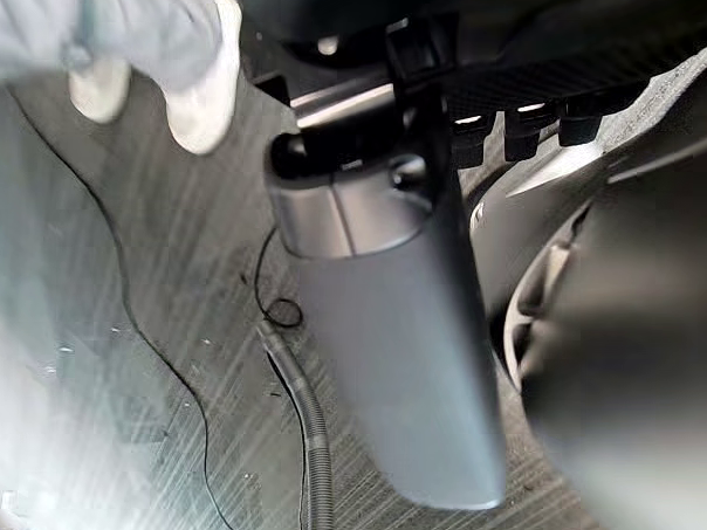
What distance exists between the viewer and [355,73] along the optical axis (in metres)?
0.05

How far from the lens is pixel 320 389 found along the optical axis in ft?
2.61

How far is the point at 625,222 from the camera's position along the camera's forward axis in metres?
0.06

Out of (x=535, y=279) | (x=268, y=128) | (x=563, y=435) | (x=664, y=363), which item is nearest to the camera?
(x=664, y=363)

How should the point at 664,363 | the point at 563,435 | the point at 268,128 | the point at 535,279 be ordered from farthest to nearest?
the point at 268,128 > the point at 535,279 > the point at 563,435 > the point at 664,363

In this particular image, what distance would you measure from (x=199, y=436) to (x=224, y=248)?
55.1 centimetres

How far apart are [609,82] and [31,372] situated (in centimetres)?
159.2

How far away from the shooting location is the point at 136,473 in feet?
3.67

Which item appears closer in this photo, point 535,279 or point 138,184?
point 535,279

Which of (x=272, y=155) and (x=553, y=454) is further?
(x=553, y=454)

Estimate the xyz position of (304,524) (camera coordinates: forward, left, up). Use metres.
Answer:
(0.897, 0.124, -0.665)

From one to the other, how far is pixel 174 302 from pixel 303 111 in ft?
3.01

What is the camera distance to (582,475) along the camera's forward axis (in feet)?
0.22

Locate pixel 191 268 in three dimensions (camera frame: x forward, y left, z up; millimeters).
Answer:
(822, 371, -8)

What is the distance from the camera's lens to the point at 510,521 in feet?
2.37

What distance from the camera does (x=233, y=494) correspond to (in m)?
0.97

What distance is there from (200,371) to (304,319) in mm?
338

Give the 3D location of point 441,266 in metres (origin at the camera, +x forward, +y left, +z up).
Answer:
(0.054, -0.014, 0.000)

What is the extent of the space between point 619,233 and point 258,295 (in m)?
0.77

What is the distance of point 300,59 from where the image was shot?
1.97 inches

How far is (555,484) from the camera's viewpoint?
67.7cm

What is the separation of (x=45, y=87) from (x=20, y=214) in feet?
1.17
